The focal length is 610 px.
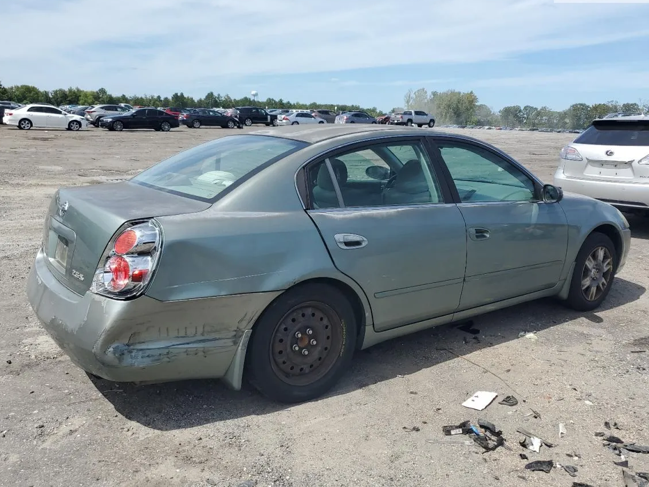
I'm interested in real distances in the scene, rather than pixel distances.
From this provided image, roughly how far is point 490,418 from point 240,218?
1829mm

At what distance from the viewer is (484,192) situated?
15.2 feet

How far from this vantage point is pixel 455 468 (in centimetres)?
304

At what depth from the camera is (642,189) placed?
829cm

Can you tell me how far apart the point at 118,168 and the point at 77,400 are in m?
12.9

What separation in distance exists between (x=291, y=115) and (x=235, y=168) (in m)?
45.5

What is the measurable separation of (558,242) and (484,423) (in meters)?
2.04

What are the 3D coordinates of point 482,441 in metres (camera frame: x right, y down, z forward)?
(0.85, 1.06, 3.29)

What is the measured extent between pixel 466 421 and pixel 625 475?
827mm

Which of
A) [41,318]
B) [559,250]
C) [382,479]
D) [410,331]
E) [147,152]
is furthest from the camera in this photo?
[147,152]

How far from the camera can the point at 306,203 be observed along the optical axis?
3666 millimetres

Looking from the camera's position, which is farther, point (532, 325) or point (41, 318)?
point (532, 325)

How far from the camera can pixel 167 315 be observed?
312 cm

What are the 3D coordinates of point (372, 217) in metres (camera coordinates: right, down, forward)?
(0.30, -0.16, 3.86)

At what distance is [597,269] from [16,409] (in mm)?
4657

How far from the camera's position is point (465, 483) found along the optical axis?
2.91 metres

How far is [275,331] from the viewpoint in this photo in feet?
11.4

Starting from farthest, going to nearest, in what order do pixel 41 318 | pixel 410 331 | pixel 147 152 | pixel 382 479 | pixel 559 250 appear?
1. pixel 147 152
2. pixel 559 250
3. pixel 410 331
4. pixel 41 318
5. pixel 382 479

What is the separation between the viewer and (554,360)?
4381 millimetres

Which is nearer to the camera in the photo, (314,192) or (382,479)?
(382,479)

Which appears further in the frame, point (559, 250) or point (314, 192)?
point (559, 250)

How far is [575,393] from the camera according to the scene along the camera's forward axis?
3.86 meters

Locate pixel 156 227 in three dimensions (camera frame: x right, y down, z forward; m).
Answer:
(-0.86, -0.08, 3.16)
